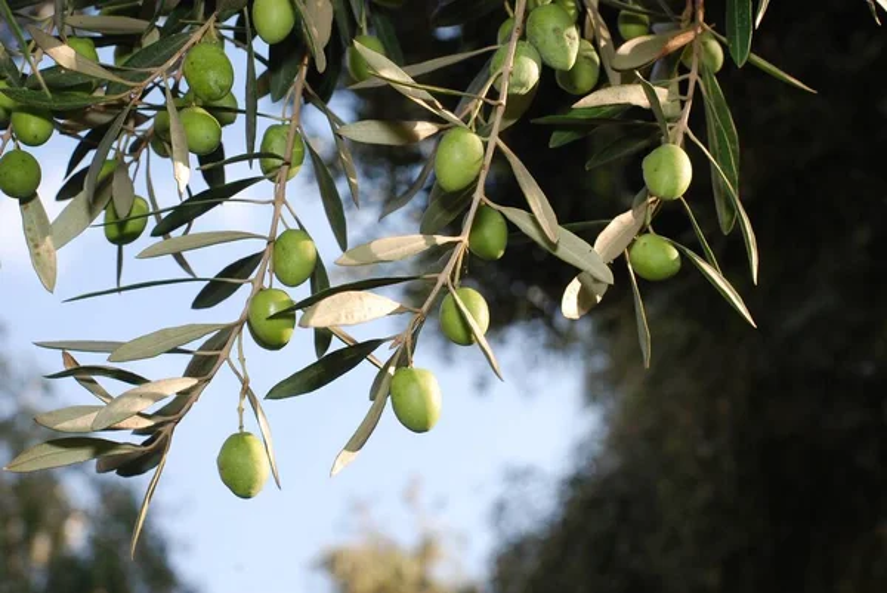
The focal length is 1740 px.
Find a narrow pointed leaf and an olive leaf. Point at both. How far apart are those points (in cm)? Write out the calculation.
Narrow pointed leaf: pixel (148, 286), depth ≈ 60.8 cm
Olive leaf: pixel (195, 243), depth ≈ 63.3 cm
Difference in the image plane ≈ 2.0 cm
Depth difference = 63.3 − 60.8 = 2.5 cm
Straight-line distance = √(difference in the image plane² + depth difference²) = √(2.0² + 2.5²) = 3.2 cm
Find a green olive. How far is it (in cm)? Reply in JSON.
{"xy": [459, 158], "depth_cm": 58.7}
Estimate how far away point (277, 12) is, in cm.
63.2
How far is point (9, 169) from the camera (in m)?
0.639
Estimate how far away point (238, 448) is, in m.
0.604
